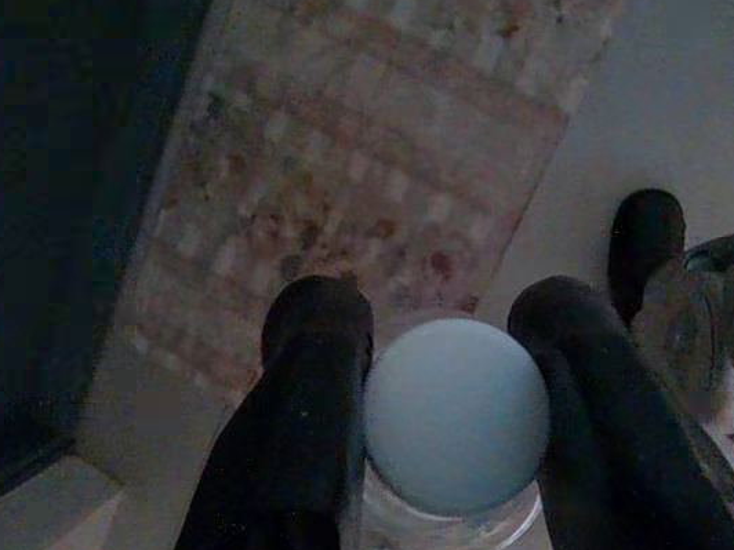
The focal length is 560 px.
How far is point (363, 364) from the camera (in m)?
0.082
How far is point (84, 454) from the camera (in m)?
0.800
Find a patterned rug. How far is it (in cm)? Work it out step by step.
Location: (388, 95)
Endpoints: (195, 108), (519, 218)
Size in pixels = sqrt((519 - 195)**2 + (218 - 108)**2) = 342 px
Physical size ~ 40.1 cm
Distance from the camera = focal length * physical size / size in pixels = 560 * 40.1 / 342 = 65.7 cm
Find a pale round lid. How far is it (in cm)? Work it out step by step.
Location: (454, 394)
Endpoints: (457, 319), (457, 514)
Size in pixels = 514 - 319 = 195 px
Physical size ~ 2.7 cm
Distance from the camera = focal length * physical size / size in pixels = 560 * 2.7 / 195 = 7.8 cm
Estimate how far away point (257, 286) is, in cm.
69.0
